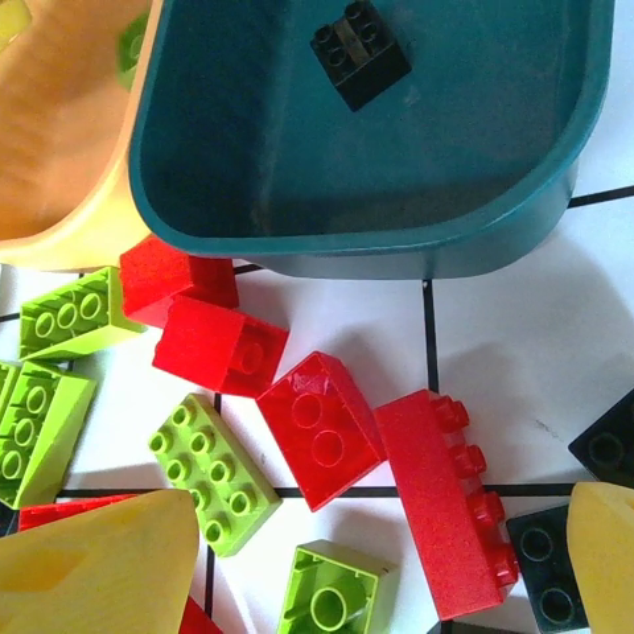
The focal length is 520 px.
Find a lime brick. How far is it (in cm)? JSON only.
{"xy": [23, 474], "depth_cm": 24.4}
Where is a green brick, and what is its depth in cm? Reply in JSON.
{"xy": [202, 458], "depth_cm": 21.6}
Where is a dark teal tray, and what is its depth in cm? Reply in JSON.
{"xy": [445, 178], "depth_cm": 20.9}
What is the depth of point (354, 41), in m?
0.223
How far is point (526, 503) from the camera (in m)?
0.172
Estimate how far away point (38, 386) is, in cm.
25.0
